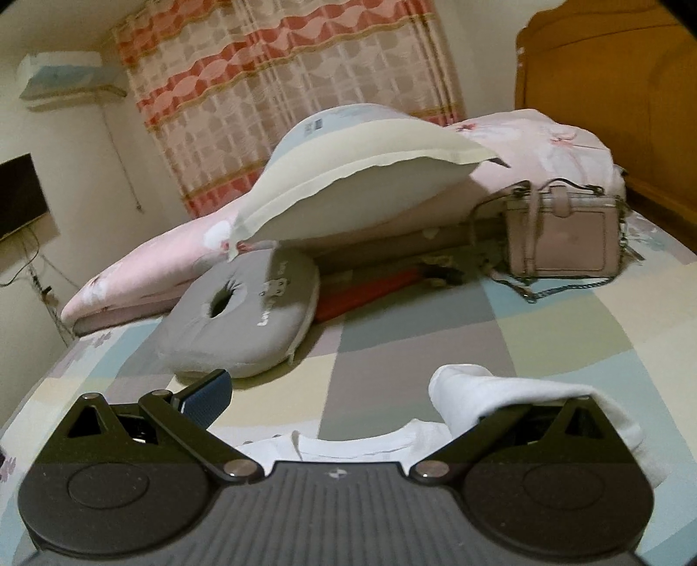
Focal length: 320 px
1. I want to know how far the surface at [253, 299] is from the surface at [455, 285].
13.3 inches
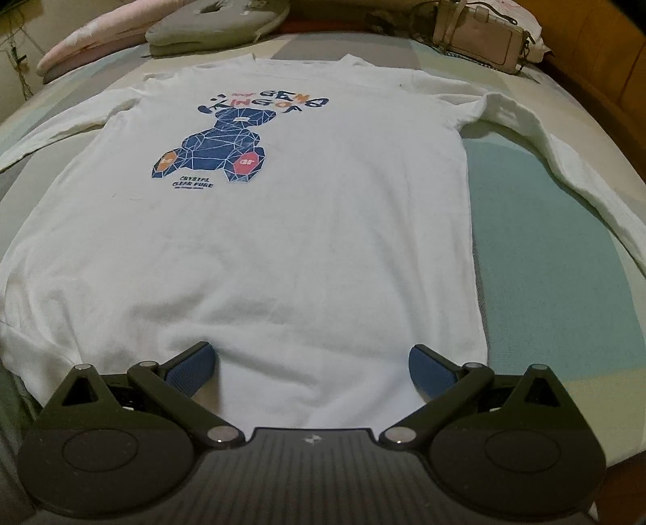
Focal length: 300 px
2. I want to know how far the surface at [79, 321] is from the surface at [81, 281].
1.4 inches
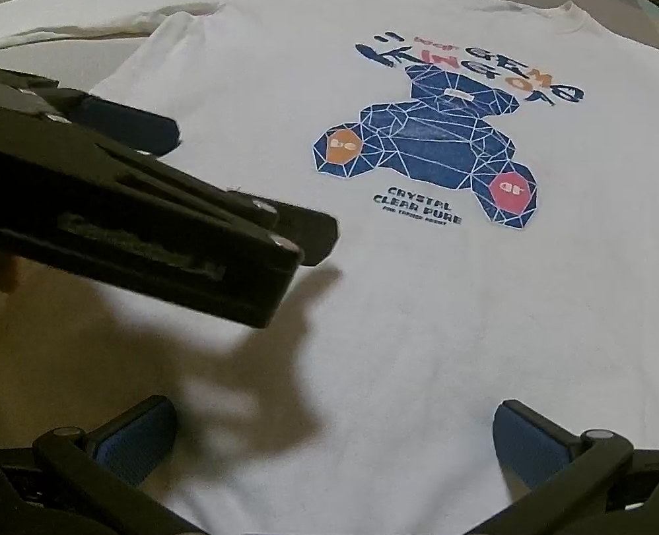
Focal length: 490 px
3. I want to know how far the surface at [555, 141] is from the surface at [341, 432].
7.5 inches
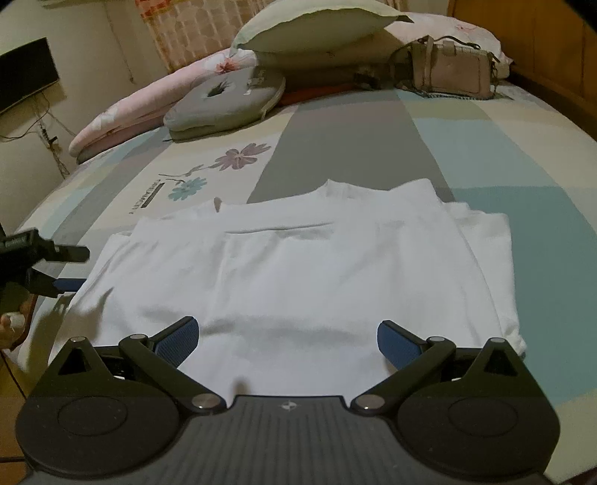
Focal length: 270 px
4. I want to know how far the surface at [132, 107] is from the surface at [192, 198].
32.2 inches
